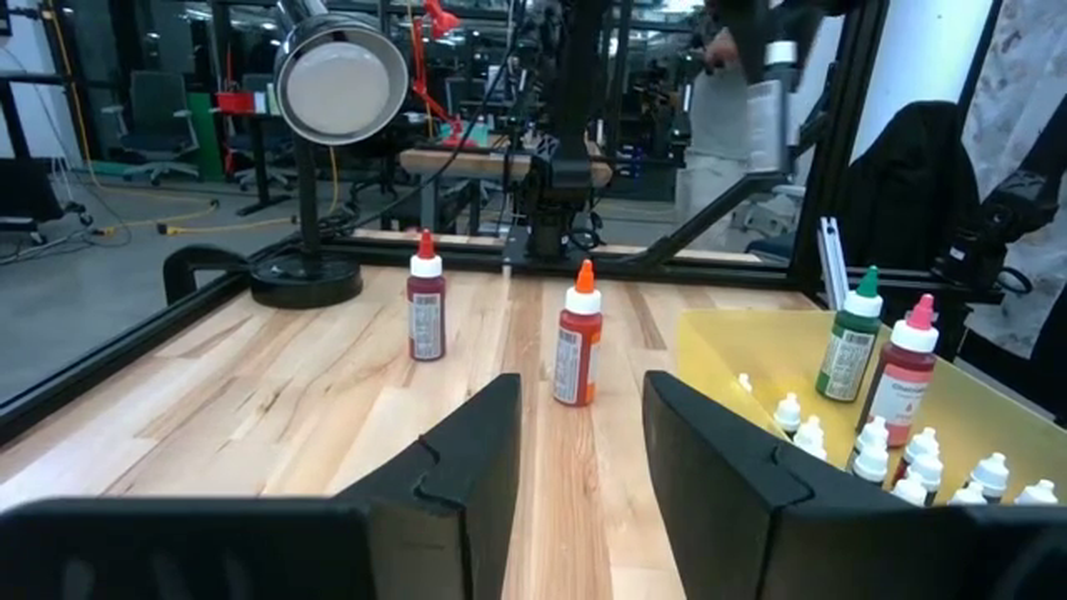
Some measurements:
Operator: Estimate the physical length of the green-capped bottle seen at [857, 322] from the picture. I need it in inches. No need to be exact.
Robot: 5 inches
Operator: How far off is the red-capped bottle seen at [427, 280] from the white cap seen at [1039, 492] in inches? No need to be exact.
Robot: 18 inches
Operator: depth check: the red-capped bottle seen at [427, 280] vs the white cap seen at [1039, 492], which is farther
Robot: the red-capped bottle
